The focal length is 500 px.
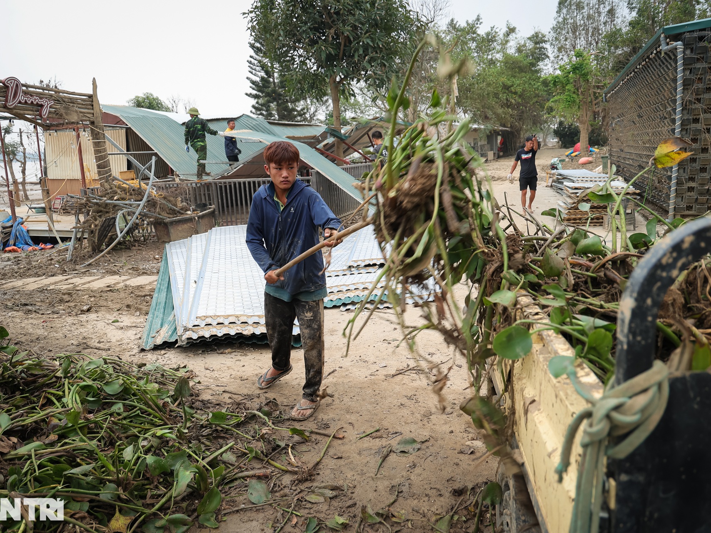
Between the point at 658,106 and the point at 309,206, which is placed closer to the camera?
the point at 309,206

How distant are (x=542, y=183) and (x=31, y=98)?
16.3 meters

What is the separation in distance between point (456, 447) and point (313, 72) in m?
14.5

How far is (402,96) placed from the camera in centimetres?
176

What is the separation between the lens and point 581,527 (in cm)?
90

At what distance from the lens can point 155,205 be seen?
31.1 ft

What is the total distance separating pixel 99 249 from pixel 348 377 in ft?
24.1

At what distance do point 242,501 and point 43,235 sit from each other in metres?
12.2

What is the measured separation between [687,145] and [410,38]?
1546cm

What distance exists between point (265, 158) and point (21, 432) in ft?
6.38

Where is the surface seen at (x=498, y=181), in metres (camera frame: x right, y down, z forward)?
(6.25, -3.72, 21.67)

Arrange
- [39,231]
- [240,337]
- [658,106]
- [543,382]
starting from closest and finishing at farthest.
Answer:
[543,382], [240,337], [658,106], [39,231]

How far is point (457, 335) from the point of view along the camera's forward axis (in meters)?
1.80

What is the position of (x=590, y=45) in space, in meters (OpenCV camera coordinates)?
(17.82, -16.80, 37.82)

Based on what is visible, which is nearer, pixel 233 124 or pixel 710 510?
pixel 710 510

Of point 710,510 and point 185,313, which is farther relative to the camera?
point 185,313

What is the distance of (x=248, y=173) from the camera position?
1287 centimetres

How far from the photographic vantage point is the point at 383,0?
48.3ft

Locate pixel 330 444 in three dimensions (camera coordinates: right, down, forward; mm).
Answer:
(-153, 1064, 2970)

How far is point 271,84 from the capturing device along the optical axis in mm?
41636

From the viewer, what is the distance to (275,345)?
3.58m

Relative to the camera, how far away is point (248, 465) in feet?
8.91

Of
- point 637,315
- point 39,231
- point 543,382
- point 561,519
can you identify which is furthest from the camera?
point 39,231
